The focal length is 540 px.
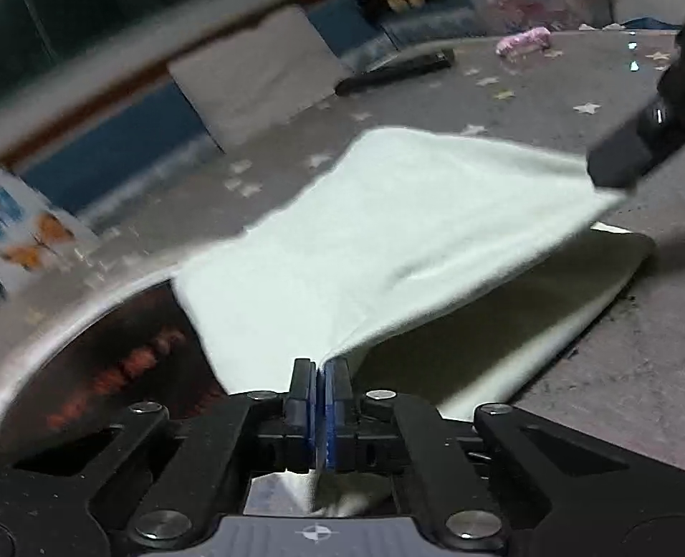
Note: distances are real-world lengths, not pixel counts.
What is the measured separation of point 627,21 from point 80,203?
1.983 metres

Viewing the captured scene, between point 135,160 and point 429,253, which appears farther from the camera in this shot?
point 135,160

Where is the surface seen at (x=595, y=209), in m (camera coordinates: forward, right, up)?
(0.208, 0.108, 0.028)

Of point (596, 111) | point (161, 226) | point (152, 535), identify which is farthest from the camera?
point (161, 226)

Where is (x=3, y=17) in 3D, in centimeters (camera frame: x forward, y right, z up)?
(204.0, -169.6, 128.6)

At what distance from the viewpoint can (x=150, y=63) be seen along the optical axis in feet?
7.634

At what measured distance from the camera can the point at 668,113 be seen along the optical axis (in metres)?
0.172

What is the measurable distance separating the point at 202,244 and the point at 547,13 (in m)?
1.439

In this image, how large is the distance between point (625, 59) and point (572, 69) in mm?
53

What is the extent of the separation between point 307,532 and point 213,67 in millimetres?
1969

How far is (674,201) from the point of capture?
9.12 inches

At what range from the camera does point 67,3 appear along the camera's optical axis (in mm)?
2198

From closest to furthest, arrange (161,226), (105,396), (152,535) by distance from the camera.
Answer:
(152,535), (105,396), (161,226)

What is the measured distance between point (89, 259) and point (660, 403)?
526 mm

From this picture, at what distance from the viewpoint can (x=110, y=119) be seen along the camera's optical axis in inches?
69.38

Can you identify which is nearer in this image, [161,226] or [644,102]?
[644,102]

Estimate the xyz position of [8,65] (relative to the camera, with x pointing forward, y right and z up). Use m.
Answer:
(2.130, -1.667, 1.043)

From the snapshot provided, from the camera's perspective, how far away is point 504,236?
211 millimetres

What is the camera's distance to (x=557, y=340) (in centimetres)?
19.3

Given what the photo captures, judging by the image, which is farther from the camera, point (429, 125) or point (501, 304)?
point (429, 125)

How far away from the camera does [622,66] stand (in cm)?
40.0

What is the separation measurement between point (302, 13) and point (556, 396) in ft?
6.789

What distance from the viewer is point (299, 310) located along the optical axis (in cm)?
24.0
